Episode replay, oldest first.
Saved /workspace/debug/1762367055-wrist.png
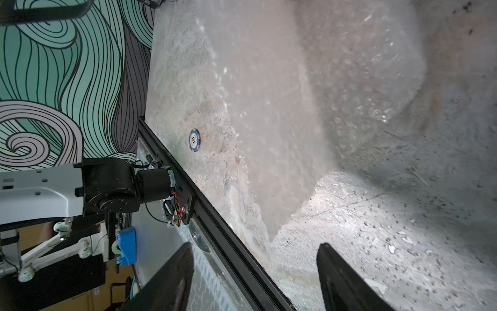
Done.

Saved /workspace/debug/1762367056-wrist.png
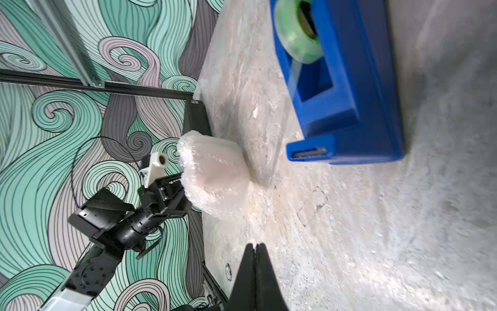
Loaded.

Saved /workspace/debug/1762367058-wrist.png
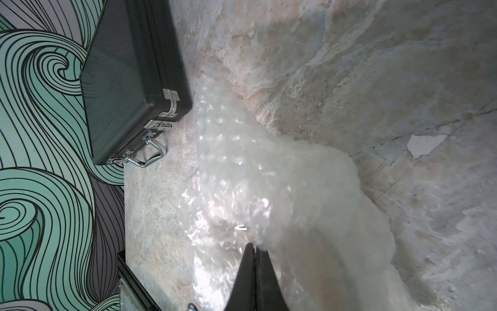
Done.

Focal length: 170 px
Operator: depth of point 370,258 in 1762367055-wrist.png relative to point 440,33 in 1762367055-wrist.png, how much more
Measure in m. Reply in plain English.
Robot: Relative to the camera, point 370,258 in 1762367055-wrist.png is deeper than point 440,33 in 1762367055-wrist.png by 0.028 metres.
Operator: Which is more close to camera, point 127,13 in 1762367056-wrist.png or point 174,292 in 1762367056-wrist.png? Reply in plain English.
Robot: Checking point 127,13 in 1762367056-wrist.png against point 174,292 in 1762367056-wrist.png, the one with less depth is point 127,13 in 1762367056-wrist.png.
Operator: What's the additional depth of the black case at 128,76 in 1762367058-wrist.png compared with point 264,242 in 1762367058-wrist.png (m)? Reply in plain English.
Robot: The depth gap between point 264,242 in 1762367058-wrist.png and the farther black case at 128,76 in 1762367058-wrist.png is 0.131 metres.
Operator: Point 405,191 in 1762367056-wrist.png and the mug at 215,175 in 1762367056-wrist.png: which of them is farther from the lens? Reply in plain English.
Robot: In terms of distance to the camera, between point 405,191 in 1762367056-wrist.png and the mug at 215,175 in 1762367056-wrist.png the larger belongs to the mug at 215,175 in 1762367056-wrist.png.
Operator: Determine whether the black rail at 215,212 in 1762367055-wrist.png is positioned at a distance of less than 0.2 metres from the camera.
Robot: no
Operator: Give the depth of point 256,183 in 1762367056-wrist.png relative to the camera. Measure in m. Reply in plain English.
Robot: Looking through the camera, point 256,183 in 1762367056-wrist.png is about 0.319 metres away.
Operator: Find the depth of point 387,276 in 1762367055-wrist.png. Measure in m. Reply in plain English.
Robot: From where the picture was taken, point 387,276 in 1762367055-wrist.png is about 0.135 metres away.
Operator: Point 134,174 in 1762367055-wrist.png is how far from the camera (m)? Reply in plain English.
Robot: Along the camera's viewing axis, point 134,174 in 1762367055-wrist.png is 0.330 metres out.
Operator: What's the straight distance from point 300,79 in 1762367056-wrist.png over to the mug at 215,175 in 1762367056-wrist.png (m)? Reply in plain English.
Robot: A straight line from point 300,79 in 1762367056-wrist.png to the mug at 215,175 in 1762367056-wrist.png would be 0.213 metres long.
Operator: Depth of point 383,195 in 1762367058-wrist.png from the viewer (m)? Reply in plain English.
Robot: In camera coordinates, point 383,195 in 1762367058-wrist.png has a depth of 0.141 metres.
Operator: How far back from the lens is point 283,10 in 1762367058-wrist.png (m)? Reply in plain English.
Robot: In camera coordinates, point 283,10 in 1762367058-wrist.png has a depth of 0.181 metres.
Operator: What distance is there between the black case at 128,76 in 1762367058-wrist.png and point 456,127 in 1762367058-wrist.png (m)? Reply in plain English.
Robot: Point 456,127 in 1762367058-wrist.png lies at a distance from the black case at 128,76 in 1762367058-wrist.png of about 0.355 metres.
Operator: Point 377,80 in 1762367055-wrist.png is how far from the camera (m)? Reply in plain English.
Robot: By my estimate, point 377,80 in 1762367055-wrist.png is 0.138 metres from the camera.
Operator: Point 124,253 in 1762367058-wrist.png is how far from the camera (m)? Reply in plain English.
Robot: The range from the camera to point 124,253 in 1762367058-wrist.png is 0.529 metres.
